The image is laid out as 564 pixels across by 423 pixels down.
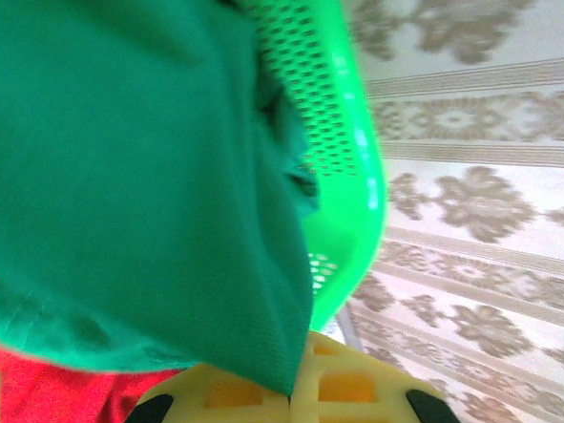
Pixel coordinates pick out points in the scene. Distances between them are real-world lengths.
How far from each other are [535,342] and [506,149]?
7.20 inches

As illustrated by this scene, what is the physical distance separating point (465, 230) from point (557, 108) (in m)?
0.12

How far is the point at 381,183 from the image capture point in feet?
0.95

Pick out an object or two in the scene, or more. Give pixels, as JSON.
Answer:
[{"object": "green t-shirt", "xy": [117, 176]}]

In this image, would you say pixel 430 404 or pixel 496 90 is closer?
pixel 430 404

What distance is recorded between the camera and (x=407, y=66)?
0.26 meters

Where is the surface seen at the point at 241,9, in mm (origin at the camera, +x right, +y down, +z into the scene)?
(-27, -135, 248)

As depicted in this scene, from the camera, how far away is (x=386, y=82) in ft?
0.92

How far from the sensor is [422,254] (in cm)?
35.1

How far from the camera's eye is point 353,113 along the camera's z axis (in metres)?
0.26

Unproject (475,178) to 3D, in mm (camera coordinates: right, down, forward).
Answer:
(143, -25, 273)

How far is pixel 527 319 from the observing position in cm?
31.0

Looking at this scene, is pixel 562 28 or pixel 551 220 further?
pixel 551 220

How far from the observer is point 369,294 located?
1.464 ft

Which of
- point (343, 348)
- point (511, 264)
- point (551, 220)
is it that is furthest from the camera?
point (511, 264)

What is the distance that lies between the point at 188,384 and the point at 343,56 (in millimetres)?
226

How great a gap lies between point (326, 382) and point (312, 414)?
0.045 feet

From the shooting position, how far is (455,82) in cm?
24.6
